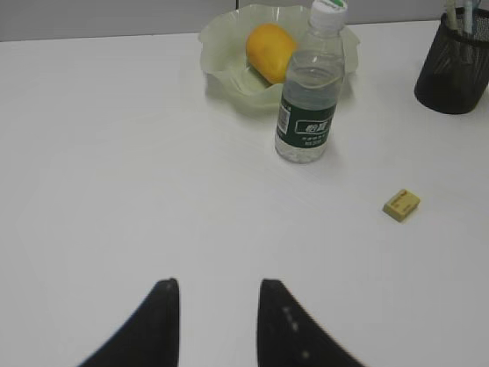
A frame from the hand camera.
how much distance between gripper fingers and the bottle @ 316,66

347 millimetres.

how far left-right is the yellow eraser @ 404,202 relative to the hand

Right: 193 millimetres.

Project the fingertip-to-yellow eraser @ 404,202 vector onto the approach axis: how long is it?

309 millimetres.

